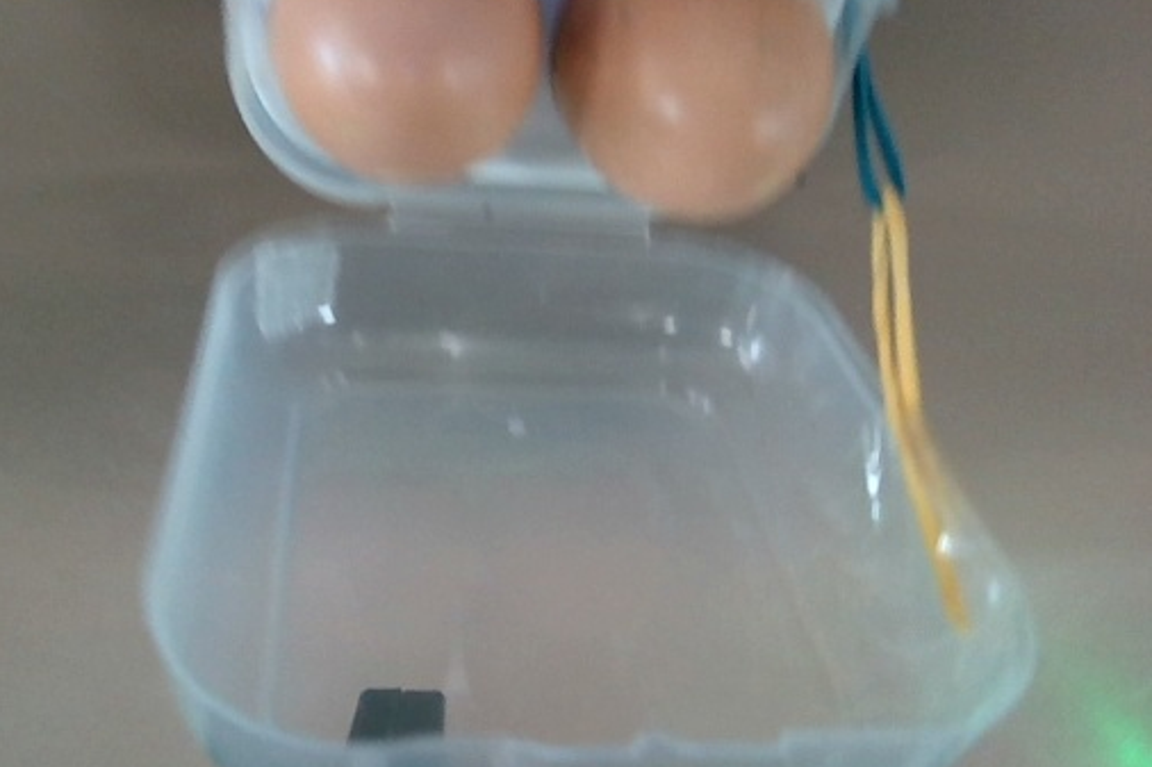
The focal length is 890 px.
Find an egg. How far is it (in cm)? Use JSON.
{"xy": [408, 44], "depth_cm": 12.5}
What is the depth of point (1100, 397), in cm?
26.2
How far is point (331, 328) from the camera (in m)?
0.221
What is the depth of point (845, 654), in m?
0.294
